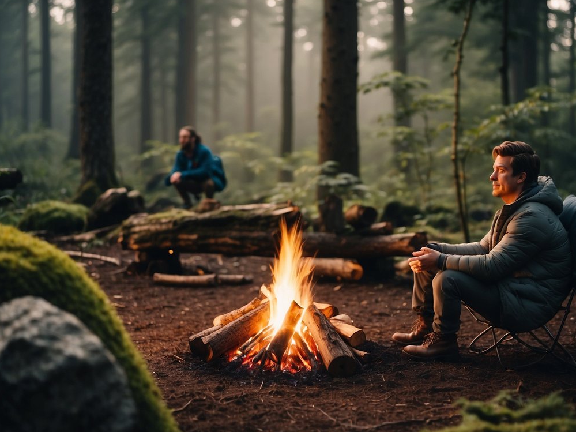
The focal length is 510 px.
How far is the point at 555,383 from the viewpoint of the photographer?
3744 millimetres

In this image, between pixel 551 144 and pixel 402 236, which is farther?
pixel 551 144

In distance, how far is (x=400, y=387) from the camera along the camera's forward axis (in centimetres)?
380

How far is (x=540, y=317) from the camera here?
3.93 m

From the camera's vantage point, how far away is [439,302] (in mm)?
4191

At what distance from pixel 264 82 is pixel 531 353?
54.5 m

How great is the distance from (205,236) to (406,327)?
3281 millimetres

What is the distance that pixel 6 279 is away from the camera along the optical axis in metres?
2.40

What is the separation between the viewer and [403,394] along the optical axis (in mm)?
3657

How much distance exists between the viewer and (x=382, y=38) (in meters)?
23.3

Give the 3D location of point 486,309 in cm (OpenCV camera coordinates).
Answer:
(158, 74, 405)

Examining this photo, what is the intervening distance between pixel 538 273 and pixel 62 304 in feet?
11.1

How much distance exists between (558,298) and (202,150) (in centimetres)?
724

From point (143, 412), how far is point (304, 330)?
7.63ft

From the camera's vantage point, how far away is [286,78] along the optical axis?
19777 mm

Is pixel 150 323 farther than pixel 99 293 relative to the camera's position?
Yes

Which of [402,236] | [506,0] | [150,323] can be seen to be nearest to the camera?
[150,323]

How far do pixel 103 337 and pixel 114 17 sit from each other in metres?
32.7

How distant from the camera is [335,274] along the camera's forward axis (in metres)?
7.73

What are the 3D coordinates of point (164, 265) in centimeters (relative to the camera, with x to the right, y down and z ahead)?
(-196, 78, 808)

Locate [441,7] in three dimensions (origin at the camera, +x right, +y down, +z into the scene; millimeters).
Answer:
(5850, -7936, 19600)

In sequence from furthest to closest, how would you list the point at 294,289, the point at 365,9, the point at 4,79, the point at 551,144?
the point at 4,79 → the point at 365,9 → the point at 551,144 → the point at 294,289

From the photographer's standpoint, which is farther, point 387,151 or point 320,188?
point 387,151
